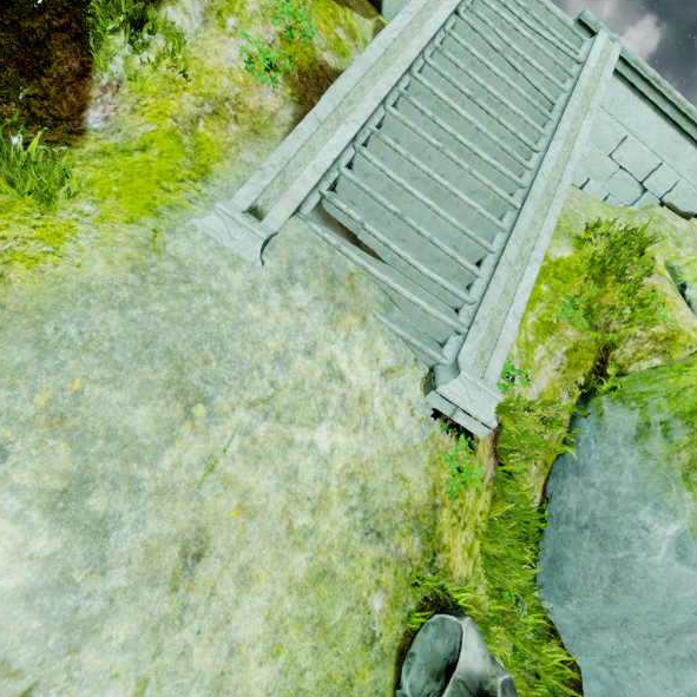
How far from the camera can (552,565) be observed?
4.64 meters

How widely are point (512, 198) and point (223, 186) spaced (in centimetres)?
343

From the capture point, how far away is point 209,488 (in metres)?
2.40

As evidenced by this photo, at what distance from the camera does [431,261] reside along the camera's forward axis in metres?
4.33

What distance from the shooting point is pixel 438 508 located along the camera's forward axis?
346cm

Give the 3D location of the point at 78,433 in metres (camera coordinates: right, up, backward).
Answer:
(-1.55, -0.49, -2.14)

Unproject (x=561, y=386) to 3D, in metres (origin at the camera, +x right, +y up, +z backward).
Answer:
(2.89, -0.52, -5.13)

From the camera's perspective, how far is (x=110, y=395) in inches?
89.9

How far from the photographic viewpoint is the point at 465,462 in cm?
363

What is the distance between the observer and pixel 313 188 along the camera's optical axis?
371 cm

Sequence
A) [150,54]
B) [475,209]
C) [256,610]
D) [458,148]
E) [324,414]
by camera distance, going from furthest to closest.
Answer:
1. [458,148]
2. [475,209]
3. [150,54]
4. [324,414]
5. [256,610]

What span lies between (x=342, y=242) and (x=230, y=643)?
130 inches

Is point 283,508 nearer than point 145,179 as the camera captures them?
Yes

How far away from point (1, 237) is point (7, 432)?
1192mm

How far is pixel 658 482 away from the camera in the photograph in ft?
13.5

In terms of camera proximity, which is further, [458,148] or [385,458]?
[458,148]

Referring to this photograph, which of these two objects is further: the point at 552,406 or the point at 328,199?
the point at 552,406

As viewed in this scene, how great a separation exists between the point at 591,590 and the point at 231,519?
4.35 m

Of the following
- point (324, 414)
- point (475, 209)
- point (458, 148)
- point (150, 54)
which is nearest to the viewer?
point (324, 414)

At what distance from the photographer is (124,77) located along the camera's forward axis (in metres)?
3.42

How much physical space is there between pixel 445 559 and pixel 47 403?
3.29m

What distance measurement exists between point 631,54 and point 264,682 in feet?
32.7

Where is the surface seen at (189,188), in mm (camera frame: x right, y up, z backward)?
(-1367, 1368, -3268)
